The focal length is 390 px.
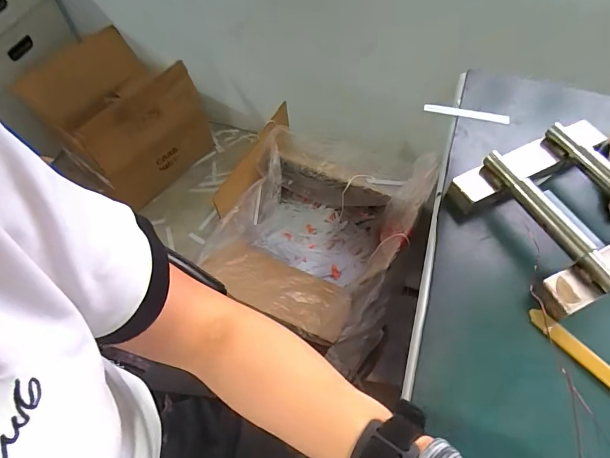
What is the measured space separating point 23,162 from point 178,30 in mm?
1183

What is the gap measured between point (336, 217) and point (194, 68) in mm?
706

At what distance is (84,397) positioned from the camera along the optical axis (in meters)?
0.225

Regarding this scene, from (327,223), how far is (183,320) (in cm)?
75.5

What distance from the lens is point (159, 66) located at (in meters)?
1.256

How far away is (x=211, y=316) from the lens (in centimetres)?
31.8

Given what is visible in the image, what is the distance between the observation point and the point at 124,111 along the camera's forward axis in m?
1.147

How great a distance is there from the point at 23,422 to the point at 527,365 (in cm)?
38.8

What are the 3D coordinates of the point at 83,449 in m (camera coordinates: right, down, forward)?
(-0.124, 0.124, 0.220)

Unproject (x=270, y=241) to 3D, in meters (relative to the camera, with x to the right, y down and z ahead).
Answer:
(-0.091, 0.032, 1.025)

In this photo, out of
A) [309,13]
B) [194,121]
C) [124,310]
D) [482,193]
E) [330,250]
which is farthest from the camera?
[194,121]

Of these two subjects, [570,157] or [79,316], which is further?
[570,157]

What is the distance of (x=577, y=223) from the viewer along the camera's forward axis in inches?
16.41

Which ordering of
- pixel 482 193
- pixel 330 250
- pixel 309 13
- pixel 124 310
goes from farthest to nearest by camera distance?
pixel 330 250
pixel 309 13
pixel 482 193
pixel 124 310

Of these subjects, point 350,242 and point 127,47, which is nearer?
point 350,242

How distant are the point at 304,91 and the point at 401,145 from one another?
1.091ft

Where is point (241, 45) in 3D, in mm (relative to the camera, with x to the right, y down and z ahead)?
(-178, -516, 1103)

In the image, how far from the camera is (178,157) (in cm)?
121.2

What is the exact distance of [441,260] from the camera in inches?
17.23

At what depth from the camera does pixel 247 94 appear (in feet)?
4.167

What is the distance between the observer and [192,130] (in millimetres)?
1188

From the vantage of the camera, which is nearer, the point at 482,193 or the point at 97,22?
the point at 482,193
